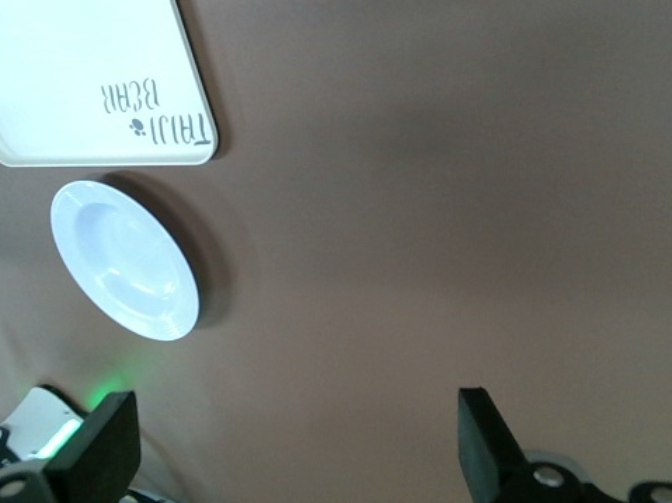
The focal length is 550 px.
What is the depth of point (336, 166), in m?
0.46
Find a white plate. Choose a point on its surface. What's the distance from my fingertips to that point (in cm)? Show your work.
Where the fingertips would meet: at (300, 397), depth ≈ 16.4 cm
White plate: at (122, 257), depth ≈ 66.4 cm
Ahead = object depth - fingertip depth = 66.4 - 16.4 = 50.0 cm
Right of the fingertips ≈ -25.0 cm
Down from the fingertips ≈ 1.1 cm
Total distance = √(ahead² + right² + down²) = √(50.0² + (-25.0)² + 1.1²) = 55.9 cm
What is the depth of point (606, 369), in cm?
43.4
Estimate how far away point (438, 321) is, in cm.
49.2
